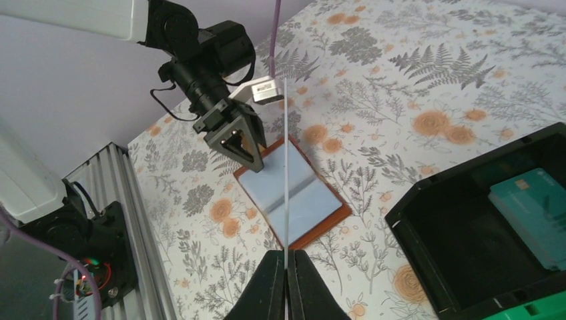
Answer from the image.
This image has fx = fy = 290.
[request] find the forward offset of the teal credit card near [527, 197] from the fingertips along the gripper's axis
(A) 18.2 centimetres (B) 29.4 centimetres
[reply] (A)
[request] Tell me which way, left or right, the TCP should go for the teal credit card near [527, 197].
(A) left (B) right
[reply] (B)
